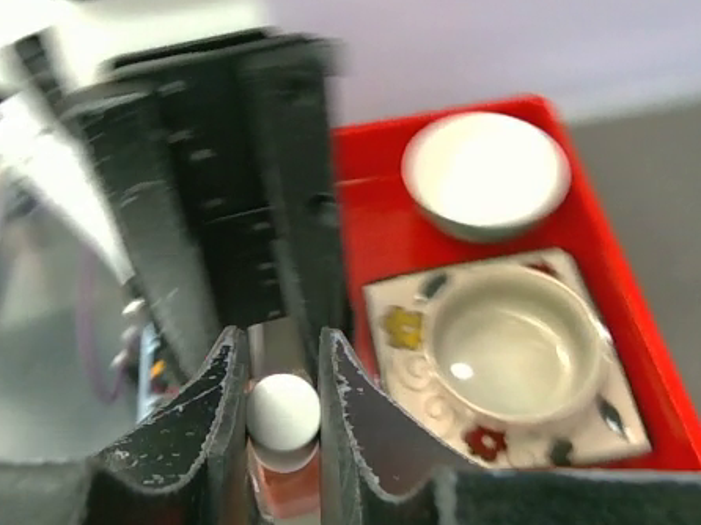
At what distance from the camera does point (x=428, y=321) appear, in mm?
around 538mm

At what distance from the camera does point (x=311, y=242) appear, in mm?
around 172mm

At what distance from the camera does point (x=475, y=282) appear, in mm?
around 567mm

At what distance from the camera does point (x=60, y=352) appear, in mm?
around 657mm

